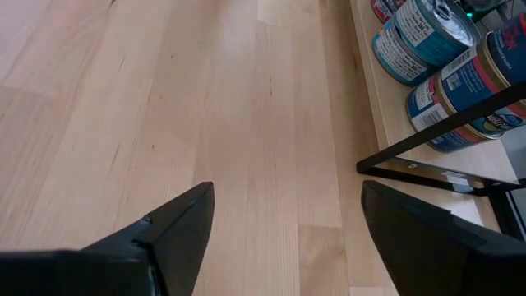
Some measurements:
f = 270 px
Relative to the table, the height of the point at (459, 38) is 4 inches.
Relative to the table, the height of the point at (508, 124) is 4 inches.
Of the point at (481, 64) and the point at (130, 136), the point at (130, 136) is lower.
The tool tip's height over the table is 4 inches.
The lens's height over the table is 8 inches.
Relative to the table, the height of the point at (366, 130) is 0 inches.
